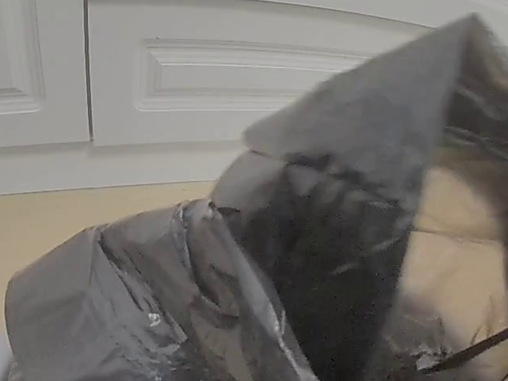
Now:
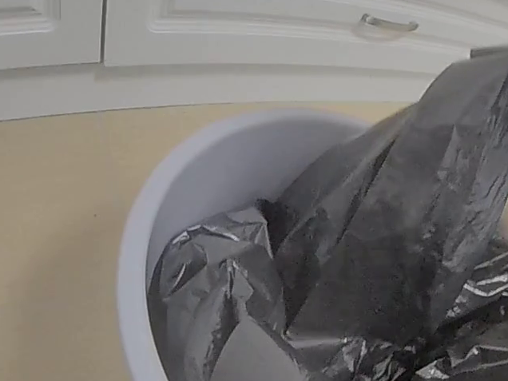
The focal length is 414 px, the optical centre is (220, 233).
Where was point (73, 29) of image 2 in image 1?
[60, 110]
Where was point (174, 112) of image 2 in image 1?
[173, 189]
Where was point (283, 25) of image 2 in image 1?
[282, 99]
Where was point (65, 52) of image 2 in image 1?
[55, 131]
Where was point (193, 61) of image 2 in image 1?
[188, 139]
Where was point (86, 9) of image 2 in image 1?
[71, 90]
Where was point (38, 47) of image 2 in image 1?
[27, 126]
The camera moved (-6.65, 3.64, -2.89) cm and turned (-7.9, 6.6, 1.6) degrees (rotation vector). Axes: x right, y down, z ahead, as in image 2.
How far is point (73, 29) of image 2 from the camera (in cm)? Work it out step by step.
In image 1: (60, 110)
Lens distortion: too large to triangulate
Depth: about 41.4 cm
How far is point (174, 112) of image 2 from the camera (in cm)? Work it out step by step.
In image 1: (173, 189)
Lens distortion: small
Without the rotation = (173, 189) rotated by (7.9, -6.6, -1.6) degrees = (120, 131)
Disparity in x = 120 - 174 = -54 px
Pixels from centre = 120 - 220 = -100 px
Depth = (focal length * move right - pixels from centre * move ahead) / disparity = (414 * (-6.65) - (-100) * (-2.89)) / (-54) = (-2753.1 - 289) / (-54) = -3042.1 / (-54) = 56.3 cm
